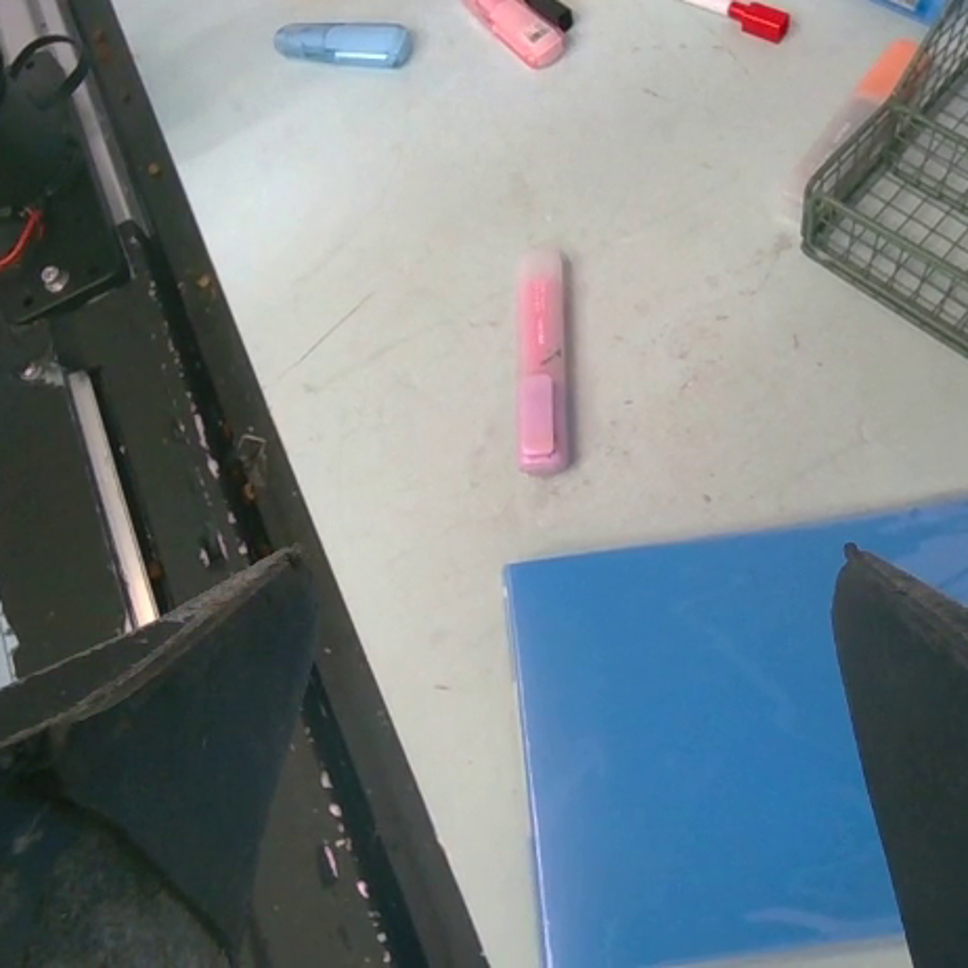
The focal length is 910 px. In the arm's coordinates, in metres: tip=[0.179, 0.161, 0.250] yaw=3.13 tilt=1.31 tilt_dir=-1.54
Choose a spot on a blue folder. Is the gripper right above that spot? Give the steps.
Blue folder: at (700, 799)
Where the gripper would land: (653, 738)
Gap right in the picture ~ 0.017 m
Gap up in the picture ~ -0.023 m
Picture right, in the arm's axes = (cos(yaw), sin(yaw)) = (cos(3.13), sin(3.13)) = (-1.000, 0.012)
Picture up, in the arm's axes = (-sin(yaw), cos(yaw)) = (-0.012, -1.000)
Move = gap right * picture right + gap up * picture up = 0.017 * (-1.000, 0.012) + (-0.023) * (-0.012, -1.000) = (-0.017, 0.023) m
New position = tip + move = (0.179, 0.161) + (-0.017, 0.023) = (0.162, 0.184) m
Distance to move = sqrt((-0.017)**2 + 0.023**2) = 0.029 m
Lined up (within 0.02 m)? 0.029 >= 0.02, so no
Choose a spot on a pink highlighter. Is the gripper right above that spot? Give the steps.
Pink highlighter: at (539, 271)
Where the gripper would land: (653, 738)
Gap right in the picture ~ -0.051 m
Gap up in the picture ~ 0.226 m
Picture right, in the arm's axes = (cos(yaw), sin(yaw)) = (cos(3.13), sin(3.13)) = (-1.000, 0.012)
Picture up, in the arm's axes = (-sin(yaw), cos(yaw)) = (-0.012, -1.000)
Move = gap right * picture right + gap up * picture up = -0.051 * (-1.000, 0.012) + 0.226 * (-0.012, -1.000) = (0.048, -0.227) m
New position = tip + move = (0.179, 0.161) + (0.048, -0.227) = (0.227, -0.066) m
Distance to move = sqrt(0.048**2 + (-0.227)**2) = 0.232 m
Lined up (within 0.02 m)? 0.232 >= 0.02, so no
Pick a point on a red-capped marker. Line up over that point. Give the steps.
Red-capped marker: at (761, 19)
Where the gripper would land: (653, 738)
Gap right in the picture ~ 0.072 m
Gap up in the picture ~ 0.380 m
Picture right, in the arm's axes = (cos(yaw), sin(yaw)) = (cos(3.13), sin(3.13)) = (-1.000, 0.012)
Picture up, in the arm's axes = (-sin(yaw), cos(yaw)) = (-0.012, -1.000)
Move = gap right * picture right + gap up * picture up = 0.072 * (-1.000, 0.012) + 0.380 * (-0.012, -1.000) = (-0.077, -0.379) m
New position = tip + move = (0.179, 0.161) + (-0.077, -0.379) = (0.102, -0.218) m
Distance to move = sqrt((-0.077)**2 + (-0.379)**2) = 0.387 m
Already lined up (within 0.02 m)? 0.387 >= 0.02, so no
